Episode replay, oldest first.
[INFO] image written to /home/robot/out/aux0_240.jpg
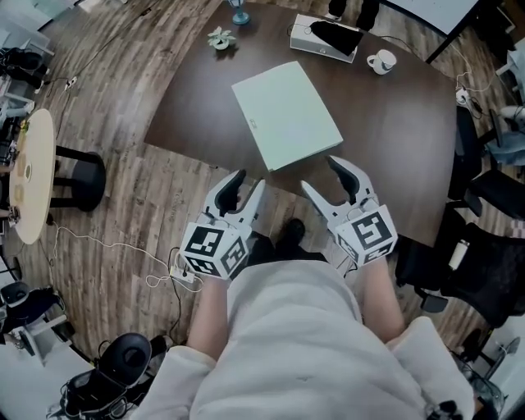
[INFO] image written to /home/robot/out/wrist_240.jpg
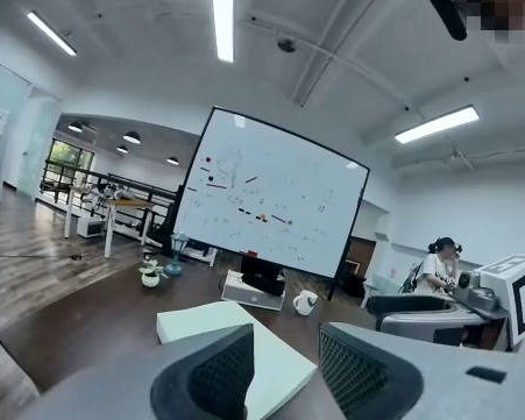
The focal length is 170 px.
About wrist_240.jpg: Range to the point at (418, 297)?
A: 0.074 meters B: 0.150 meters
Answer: B
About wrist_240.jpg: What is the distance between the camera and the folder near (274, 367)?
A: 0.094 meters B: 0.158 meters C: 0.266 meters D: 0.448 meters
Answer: C
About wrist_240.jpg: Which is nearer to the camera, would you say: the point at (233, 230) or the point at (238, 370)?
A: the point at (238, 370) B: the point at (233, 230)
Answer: A
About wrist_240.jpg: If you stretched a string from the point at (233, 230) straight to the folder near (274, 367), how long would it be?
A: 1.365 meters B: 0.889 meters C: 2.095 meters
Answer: B
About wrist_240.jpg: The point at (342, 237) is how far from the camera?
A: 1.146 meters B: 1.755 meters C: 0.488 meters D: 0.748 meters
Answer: A
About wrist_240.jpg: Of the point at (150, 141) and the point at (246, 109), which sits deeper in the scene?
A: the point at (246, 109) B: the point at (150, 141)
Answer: B
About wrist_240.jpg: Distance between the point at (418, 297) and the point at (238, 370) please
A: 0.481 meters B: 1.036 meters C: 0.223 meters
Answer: C
